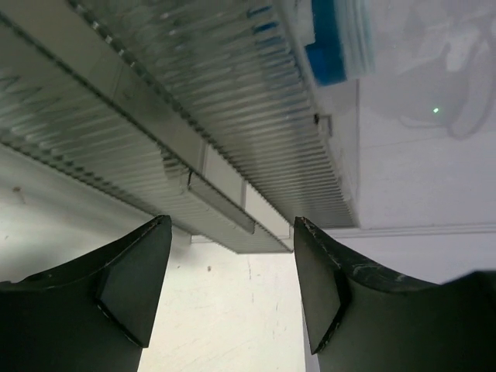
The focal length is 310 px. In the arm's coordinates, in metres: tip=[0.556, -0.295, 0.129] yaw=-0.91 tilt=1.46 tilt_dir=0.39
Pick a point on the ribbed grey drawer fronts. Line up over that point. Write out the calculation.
Ribbed grey drawer fronts: at (232, 116)
Going straight down, the gripper lands at: (73, 241)
Error right in the picture ≈ -0.045 m, after correcting for the viewing angle (in raw pixels, the point is right of the landing spot)
Error up in the picture ≈ 0.026 m
Picture right, in the arm's axes = (cos(yaw), sin(yaw)) = (cos(-0.91), sin(-0.91)) = (0.614, -0.790)
Picture up, in the arm's axes = (-sin(yaw), cos(yaw)) = (0.790, 0.614)
Move = error right × picture right + error up × picture up = -0.045 × (0.614, -0.790) + 0.026 × (0.790, 0.614) = (-0.007, 0.052) m
Goal = tip + move = (0.556, -0.295) + (-0.007, 0.052) = (0.549, -0.243) m
Distance to move = √((-0.007)² + 0.052²) = 0.052 m
Lined up already (within 0.02 m)? 0.052 ≥ 0.02, so no
